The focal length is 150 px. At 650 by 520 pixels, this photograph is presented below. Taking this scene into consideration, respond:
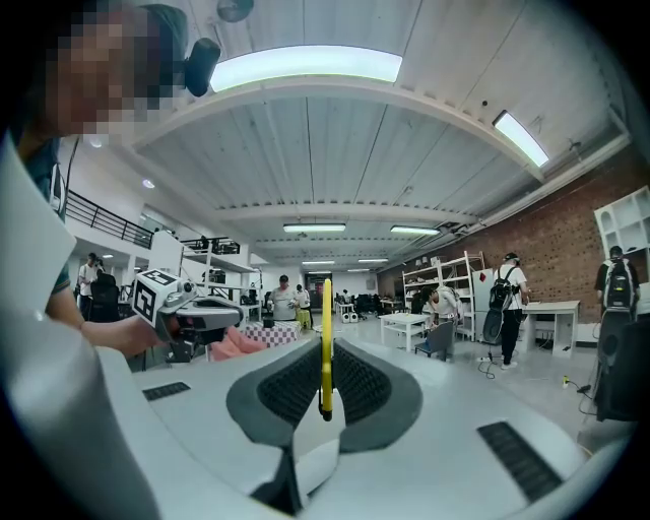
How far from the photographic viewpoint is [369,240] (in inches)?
195.69

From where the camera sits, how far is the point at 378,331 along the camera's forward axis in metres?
4.857

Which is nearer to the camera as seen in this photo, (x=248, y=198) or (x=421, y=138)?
(x=421, y=138)

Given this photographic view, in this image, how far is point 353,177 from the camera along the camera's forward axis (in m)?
2.246

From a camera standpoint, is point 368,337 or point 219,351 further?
point 368,337

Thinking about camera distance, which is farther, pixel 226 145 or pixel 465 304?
pixel 465 304

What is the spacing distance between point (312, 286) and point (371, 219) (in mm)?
3643

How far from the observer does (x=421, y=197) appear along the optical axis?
2665 mm

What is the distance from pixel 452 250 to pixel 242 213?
5859 mm

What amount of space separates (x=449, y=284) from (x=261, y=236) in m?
5.991

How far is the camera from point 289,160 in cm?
189.3

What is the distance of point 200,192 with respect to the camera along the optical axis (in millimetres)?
2248

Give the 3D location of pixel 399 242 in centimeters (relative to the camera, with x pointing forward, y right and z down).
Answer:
(509.5, 251.0, -69.7)

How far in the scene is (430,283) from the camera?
451.6 cm

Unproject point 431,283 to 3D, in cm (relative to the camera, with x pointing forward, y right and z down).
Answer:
(452.0, 340.6, 72.1)

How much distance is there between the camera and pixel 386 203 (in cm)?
297.5

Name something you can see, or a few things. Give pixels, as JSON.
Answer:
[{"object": "knife", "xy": [325, 345]}]

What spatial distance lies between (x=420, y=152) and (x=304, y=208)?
2.220 m
